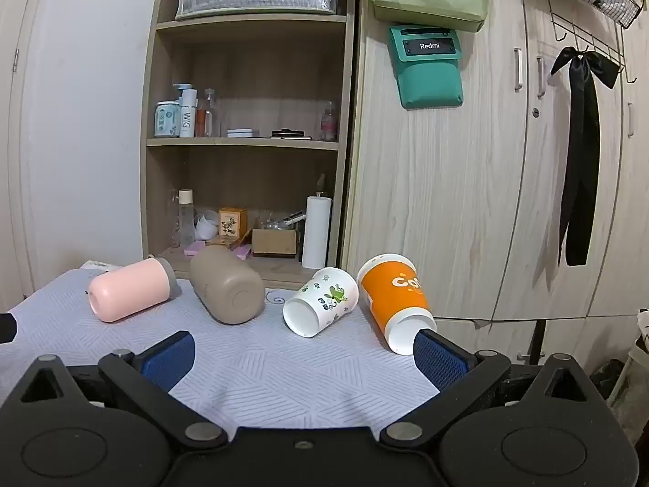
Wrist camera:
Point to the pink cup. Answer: (130, 288)
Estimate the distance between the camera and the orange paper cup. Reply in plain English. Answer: It's roughly 0.383 m from the lens.
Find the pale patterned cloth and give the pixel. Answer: (261, 369)
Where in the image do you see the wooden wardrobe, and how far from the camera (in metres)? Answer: (490, 168), 0.626 m
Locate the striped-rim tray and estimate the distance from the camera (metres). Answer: I'd need a view that shows the striped-rim tray, and this one doesn't.
